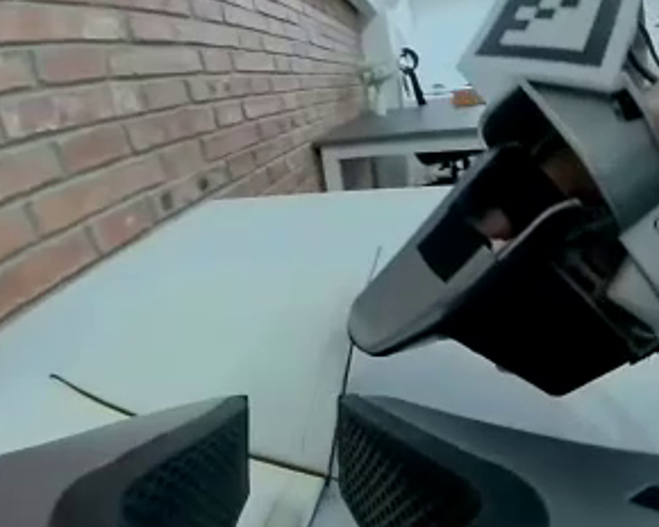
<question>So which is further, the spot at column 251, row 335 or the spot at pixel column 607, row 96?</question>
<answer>The spot at column 251, row 335</answer>
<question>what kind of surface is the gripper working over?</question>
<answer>a white tabletop</answer>
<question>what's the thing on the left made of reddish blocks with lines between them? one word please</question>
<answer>wall</answer>
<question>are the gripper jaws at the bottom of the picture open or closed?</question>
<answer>the gripper is open, with a gap between its two jaws.</answer>
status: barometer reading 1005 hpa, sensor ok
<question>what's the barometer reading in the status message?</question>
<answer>the barometer reads 1005 hpa.</answer>
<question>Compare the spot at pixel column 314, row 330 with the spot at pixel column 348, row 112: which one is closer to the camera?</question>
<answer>The spot at pixel column 314, row 330</answer>
